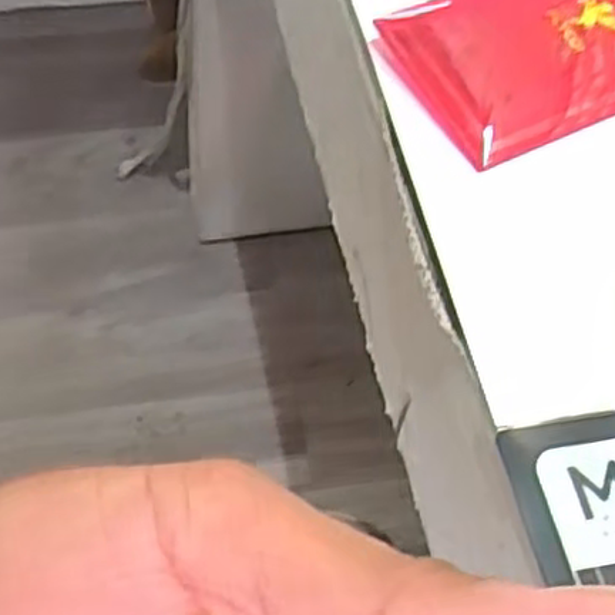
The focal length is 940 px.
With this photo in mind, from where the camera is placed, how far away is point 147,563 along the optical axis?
5.27 inches

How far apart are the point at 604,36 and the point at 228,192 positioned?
3.166 ft

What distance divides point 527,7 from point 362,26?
74mm

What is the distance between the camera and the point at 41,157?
1422mm

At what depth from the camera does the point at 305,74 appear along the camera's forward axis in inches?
22.14

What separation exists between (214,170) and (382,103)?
3.136ft

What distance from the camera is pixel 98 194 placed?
142.2cm

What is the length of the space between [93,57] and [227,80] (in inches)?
15.63

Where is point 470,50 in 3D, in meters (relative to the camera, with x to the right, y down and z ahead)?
(0.069, -0.109, 0.423)

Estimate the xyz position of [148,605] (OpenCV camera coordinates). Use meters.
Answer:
(-0.023, 0.043, 0.131)

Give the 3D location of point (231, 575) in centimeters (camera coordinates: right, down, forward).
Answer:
(-1.1, 3.9, 13.4)

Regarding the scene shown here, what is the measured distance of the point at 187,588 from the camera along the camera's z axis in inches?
5.28

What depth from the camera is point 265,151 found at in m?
1.292

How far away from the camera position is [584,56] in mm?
429

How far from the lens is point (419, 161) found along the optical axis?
1.331 ft

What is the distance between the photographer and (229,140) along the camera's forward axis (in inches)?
51.67
